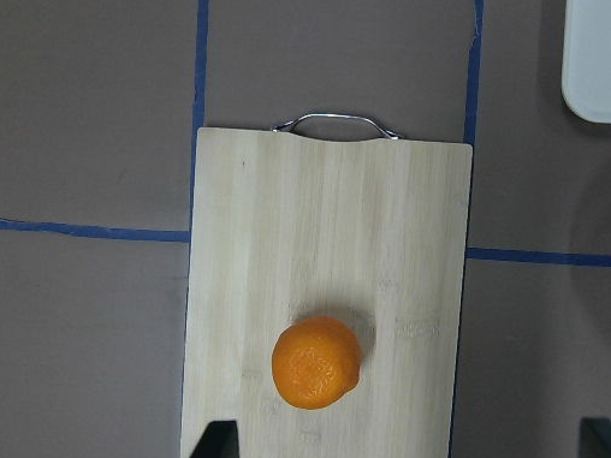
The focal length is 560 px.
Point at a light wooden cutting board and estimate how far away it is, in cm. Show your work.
Pixel: (348, 231)
Opposite edges: (187, 313), (457, 331)
Size in pixels = sqrt((457 - 187)**2 + (331 - 313)**2) = 271 px
Actual size ~ 24.2 cm
Distance = focal length * actual size / size in pixels = 560 * 24.2 / 271 = 50.0 cm
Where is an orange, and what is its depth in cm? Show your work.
Pixel: (315, 355)
Opposite edges: (274, 376), (360, 347)
Size in pixels = sqrt((360 - 274)**2 + (376 - 347)**2) = 91 px
Actual size ~ 7.3 cm
Distance = focal length * actual size / size in pixels = 560 * 7.3 / 91 = 44.9 cm
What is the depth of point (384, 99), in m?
0.490
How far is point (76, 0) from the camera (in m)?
0.502
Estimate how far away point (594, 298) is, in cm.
49.0
